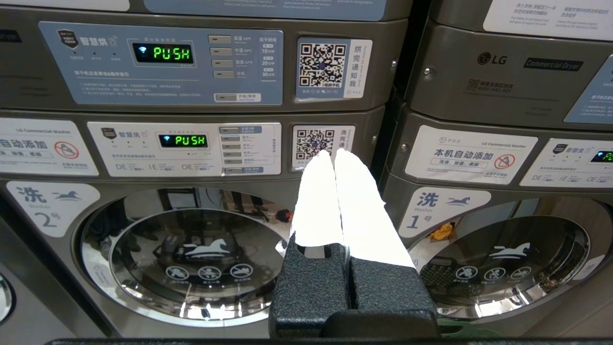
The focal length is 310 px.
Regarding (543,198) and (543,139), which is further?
(543,198)

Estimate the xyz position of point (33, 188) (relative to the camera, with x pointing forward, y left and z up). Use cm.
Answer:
(52.2, 46.0, -2.6)

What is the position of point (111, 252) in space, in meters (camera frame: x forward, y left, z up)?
(0.652, 0.409, -0.168)

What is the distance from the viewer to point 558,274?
79.8 centimetres

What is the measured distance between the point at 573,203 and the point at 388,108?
422mm

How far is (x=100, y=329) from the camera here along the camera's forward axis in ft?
3.165

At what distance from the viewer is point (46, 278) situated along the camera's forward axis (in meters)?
0.751

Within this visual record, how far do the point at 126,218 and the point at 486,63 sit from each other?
0.652 metres

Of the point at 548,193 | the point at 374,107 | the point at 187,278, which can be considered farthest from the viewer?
the point at 187,278

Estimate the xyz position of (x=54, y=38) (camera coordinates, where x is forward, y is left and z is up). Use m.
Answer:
(0.364, 0.295, 0.158)

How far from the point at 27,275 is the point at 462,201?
0.969 meters

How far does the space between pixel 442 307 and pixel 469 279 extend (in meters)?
0.114

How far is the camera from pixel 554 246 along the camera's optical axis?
72.3cm

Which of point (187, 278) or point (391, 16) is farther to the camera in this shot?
point (187, 278)

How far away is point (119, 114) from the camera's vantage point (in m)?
0.438

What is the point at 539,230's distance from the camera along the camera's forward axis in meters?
0.677

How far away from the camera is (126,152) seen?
1.571 ft

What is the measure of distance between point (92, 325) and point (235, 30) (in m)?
1.013

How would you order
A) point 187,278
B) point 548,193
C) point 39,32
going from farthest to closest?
point 187,278, point 548,193, point 39,32

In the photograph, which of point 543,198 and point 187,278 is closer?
point 543,198

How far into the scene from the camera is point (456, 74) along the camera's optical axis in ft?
1.403

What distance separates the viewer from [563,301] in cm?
91.6

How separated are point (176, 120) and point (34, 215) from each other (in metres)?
0.362
